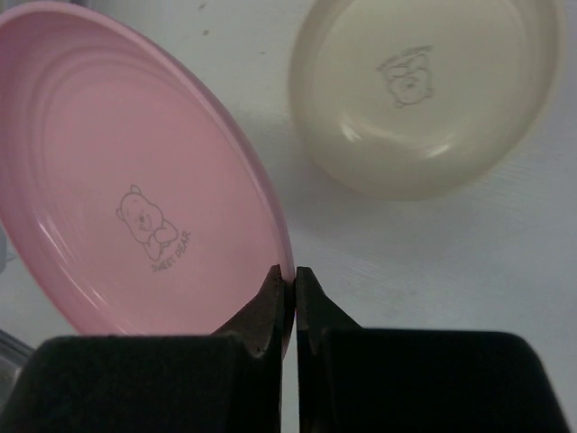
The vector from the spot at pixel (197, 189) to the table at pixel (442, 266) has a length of 25.2cm.
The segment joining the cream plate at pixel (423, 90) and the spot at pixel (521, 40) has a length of 7.2cm.
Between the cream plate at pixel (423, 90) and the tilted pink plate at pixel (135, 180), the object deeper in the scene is the cream plate.
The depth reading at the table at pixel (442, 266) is 32.7cm.
